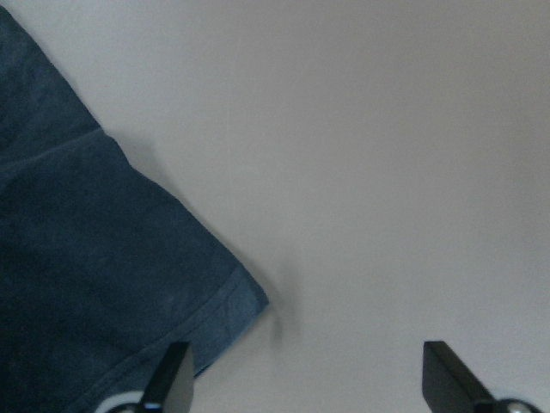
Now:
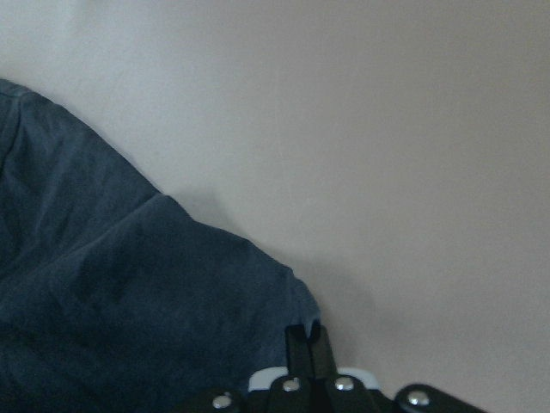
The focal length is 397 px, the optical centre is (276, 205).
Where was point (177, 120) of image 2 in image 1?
[130, 58]
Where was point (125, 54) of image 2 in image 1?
out of view
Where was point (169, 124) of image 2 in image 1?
[121, 60]
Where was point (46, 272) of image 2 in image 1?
out of view
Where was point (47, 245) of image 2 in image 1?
out of view
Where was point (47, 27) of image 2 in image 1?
out of view
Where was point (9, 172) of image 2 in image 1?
out of view
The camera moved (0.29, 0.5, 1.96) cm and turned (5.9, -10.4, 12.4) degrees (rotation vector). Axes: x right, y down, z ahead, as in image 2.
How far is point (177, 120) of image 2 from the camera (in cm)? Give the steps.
In image 1: (130, 58)
Lens distortion: small
With the camera's turn undone = (130, 58) rotated by (-5.9, 10.4, -12.4) degrees = (189, 133)
Disparity in y = 133 − 120 = 13 px
Pixels from centre = 133 − 205 = -72 px
Depth = (focal length × move down − pixels from centre × move ahead) / disparity = (397 × 0.5 − (-72) × 1.96) / 13 = (198.5 − (-141.12)) / 13 = 339.62 / 13 = 26.1 cm
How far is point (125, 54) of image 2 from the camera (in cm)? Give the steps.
In image 1: out of view, so can't triangulate
Depth by eye ≈ 27.6 cm
